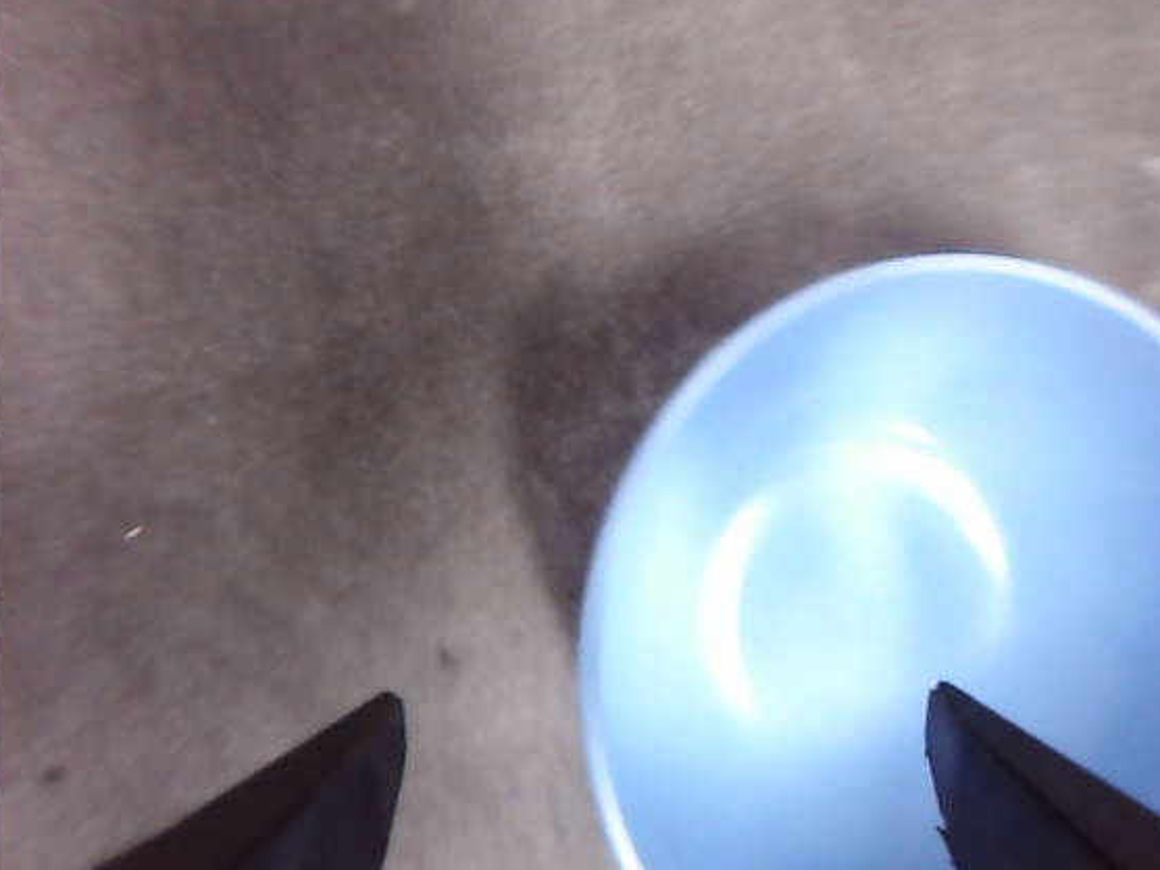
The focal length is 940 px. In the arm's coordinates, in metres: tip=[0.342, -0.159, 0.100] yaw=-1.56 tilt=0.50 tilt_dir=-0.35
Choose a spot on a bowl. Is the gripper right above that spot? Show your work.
Bowl: pixel (948, 615)
Spot straight below the gripper: (633, 686)
Gap right in the picture ≈ 0.073 m
Gap up in the picture ≈ 0.010 m
Picture right, in the arm's axes = (cos(yaw), sin(yaw)) = (cos(-1.56), sin(-1.56)) = (0.011, -1.000)
Picture up, in the arm's axes = (-sin(yaw), cos(yaw)) = (1.000, 0.011)
Move = gap right * picture right + gap up * picture up = 0.073 * (0.011, -1.000) + 0.010 * (1.000, 0.011) = (0.011, -0.073) m
Target = tip + move = (0.342, -0.159) + (0.011, -0.073) = (0.353, -0.232) m
Length of the move = sqrt(0.011^2 + (-0.073)^2) = 0.074 m
Lined up (within 0.02 m)? 0.074 >= 0.02, so no
